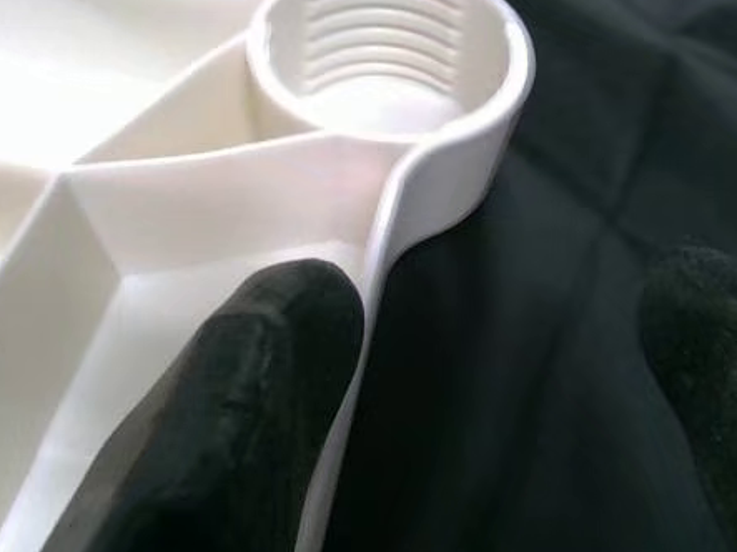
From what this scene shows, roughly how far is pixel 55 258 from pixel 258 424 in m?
0.08

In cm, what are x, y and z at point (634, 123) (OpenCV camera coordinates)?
(7.5, -4.3, 18.3)

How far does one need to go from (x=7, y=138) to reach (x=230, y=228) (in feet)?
0.21

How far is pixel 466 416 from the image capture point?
138mm

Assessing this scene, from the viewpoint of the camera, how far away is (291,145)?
5.20 inches

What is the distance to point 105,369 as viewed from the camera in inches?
5.39

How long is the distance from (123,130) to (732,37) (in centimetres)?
18.6

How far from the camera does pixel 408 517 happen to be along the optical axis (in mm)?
127

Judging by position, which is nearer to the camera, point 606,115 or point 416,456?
point 416,456

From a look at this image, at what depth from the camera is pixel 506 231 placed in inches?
6.43

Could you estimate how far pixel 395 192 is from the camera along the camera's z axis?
12.9cm

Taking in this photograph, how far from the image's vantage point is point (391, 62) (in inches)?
6.72

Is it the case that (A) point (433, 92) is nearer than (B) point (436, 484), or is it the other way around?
(B) point (436, 484)

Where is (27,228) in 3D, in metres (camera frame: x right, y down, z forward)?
(-0.061, -0.009, 0.128)

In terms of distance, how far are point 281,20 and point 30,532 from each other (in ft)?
0.37

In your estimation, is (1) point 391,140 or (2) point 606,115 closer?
(1) point 391,140

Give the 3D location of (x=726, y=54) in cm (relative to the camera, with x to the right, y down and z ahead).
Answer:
(11.4, -7.1, 20.2)

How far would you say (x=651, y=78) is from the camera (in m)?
0.19

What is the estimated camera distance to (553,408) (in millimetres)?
139

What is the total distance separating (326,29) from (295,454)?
0.389 ft
